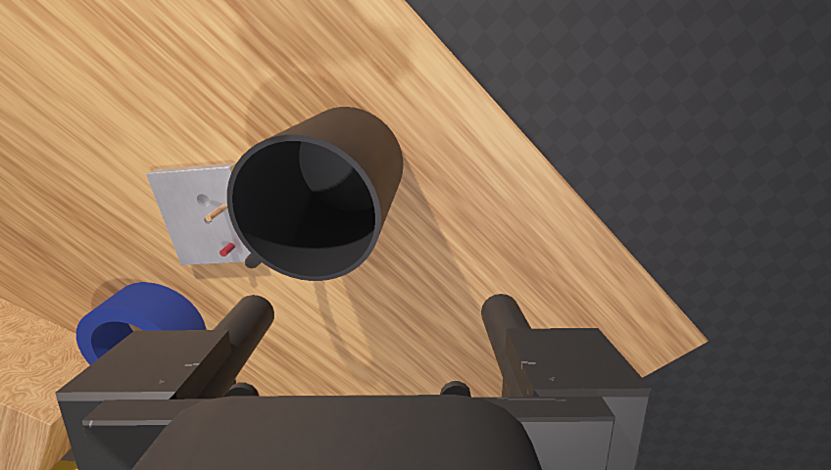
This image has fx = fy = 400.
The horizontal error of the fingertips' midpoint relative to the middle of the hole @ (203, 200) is 20.7 cm.
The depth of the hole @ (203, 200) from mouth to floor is 0.6 cm.
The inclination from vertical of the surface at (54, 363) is 0°.
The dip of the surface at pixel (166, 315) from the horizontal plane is 90°.
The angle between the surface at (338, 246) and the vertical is 0°.
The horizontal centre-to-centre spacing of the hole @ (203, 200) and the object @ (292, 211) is 13.8 cm.
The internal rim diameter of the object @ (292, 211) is 8.8 cm.
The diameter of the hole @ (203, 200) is 1.2 cm.
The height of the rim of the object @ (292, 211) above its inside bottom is 11.8 cm.
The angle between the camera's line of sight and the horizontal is 65°.
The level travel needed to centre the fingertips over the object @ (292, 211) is 7.0 cm.
